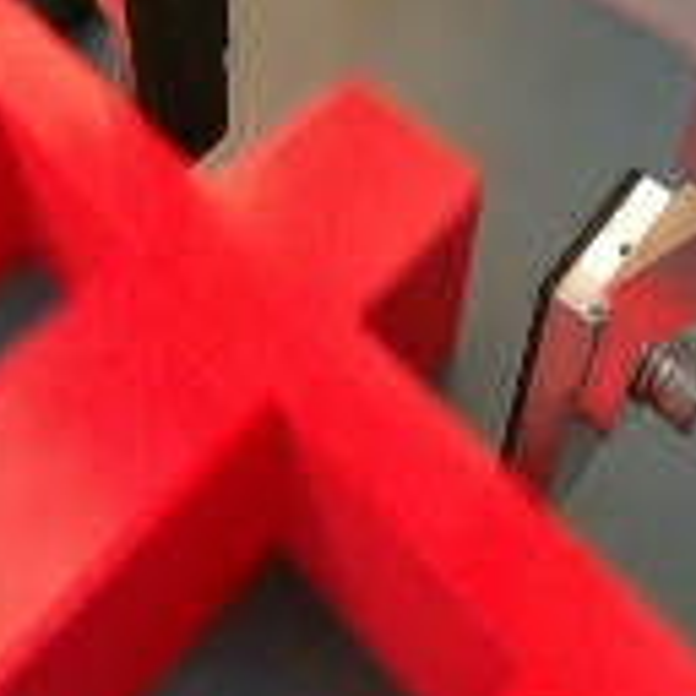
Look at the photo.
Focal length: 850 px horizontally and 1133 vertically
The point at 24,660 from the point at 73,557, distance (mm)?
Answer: It's about 11 mm.
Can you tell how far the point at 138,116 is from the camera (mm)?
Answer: The depth is 158 mm.
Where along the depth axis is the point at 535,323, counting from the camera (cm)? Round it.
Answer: The point at 535,323 sits about 11 cm away.
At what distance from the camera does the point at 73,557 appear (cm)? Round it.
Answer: 10 cm or so.
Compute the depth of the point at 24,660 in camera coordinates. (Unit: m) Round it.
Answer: That's 0.10 m.
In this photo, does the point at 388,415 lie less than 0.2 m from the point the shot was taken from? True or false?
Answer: true
